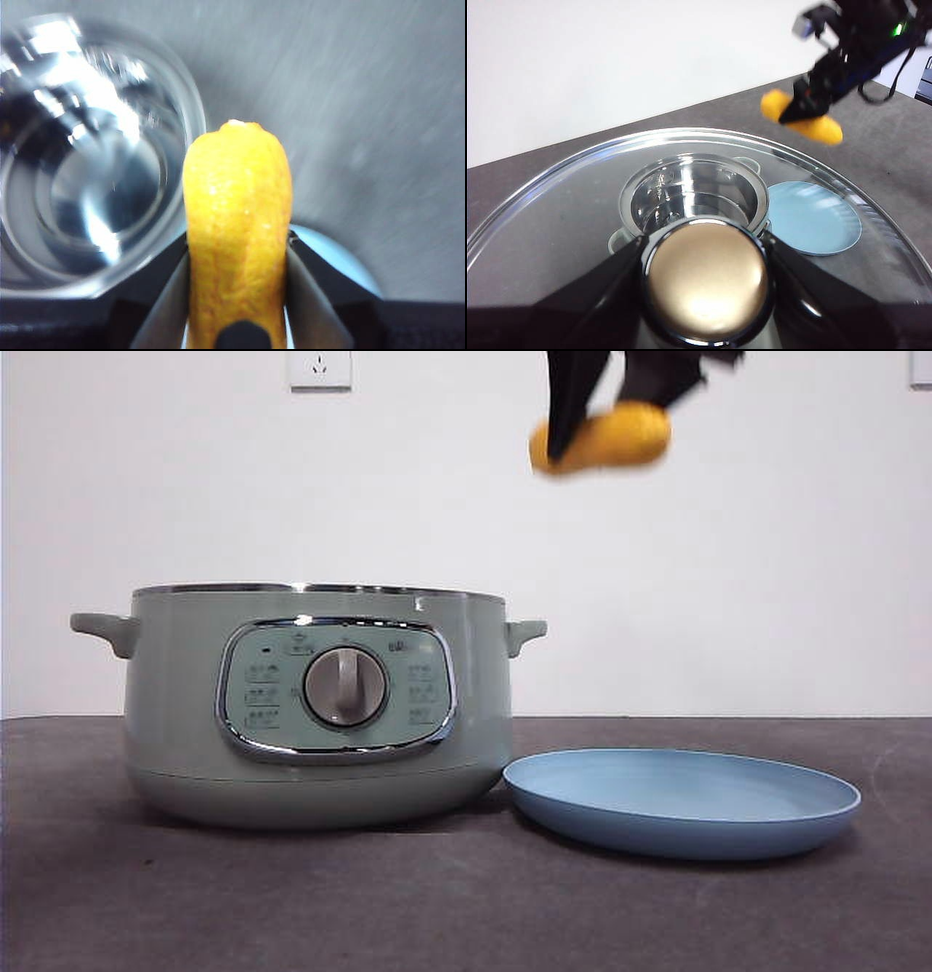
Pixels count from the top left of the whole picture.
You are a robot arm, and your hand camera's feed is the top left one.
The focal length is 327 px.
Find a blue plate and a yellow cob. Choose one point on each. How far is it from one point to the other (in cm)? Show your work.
Blue plate: pixel (341, 262), depth ≈ 32.0 cm
Yellow cob: pixel (236, 233), depth ≈ 9.6 cm
Difference across the image ≈ 12.3 cm
Depth difference = 32.0 − 9.6 = 22.4 cm
Total distance = √(difference across the image² + depth difference²) = √(12.3² + 22.4²) = 25.6 cm
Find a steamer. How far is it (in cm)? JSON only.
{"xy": [80, 167], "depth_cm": 34.2}
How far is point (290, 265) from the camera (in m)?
0.108
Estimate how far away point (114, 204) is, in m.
0.328
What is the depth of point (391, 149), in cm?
37.3
